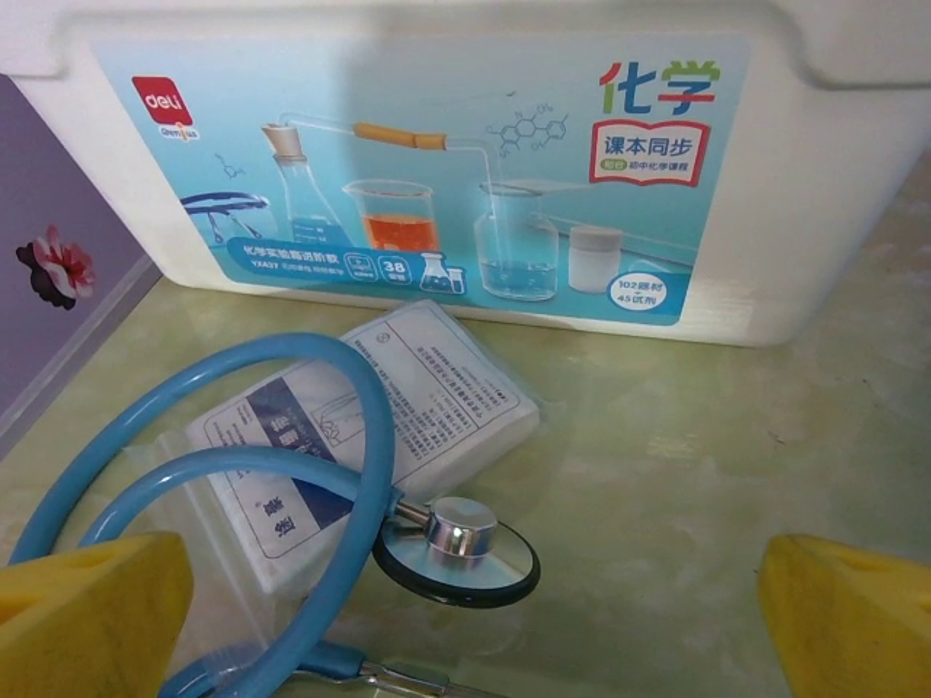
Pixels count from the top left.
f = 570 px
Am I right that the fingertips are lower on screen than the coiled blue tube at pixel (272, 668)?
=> No.
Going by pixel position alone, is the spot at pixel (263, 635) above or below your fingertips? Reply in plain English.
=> The spot at pixel (263, 635) appears below the fingertips in the image.
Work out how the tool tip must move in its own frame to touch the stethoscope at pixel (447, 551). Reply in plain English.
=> For the jaws to reach the stethoscope at pixel (447, 551), they need to travel 6 millimeters left, 45 millimeters down and 34 millimeters forward.
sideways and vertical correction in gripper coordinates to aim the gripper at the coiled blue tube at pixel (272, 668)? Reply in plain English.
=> To center the coiled blue tube at pixel (272, 668) on the tool axis, the gripper moves 46 millimeters left and 56 millimeters down.
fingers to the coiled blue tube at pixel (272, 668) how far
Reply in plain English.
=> Right now, the coiled blue tube at pixel (272, 668) is 73 millimeters from the gripper tips.
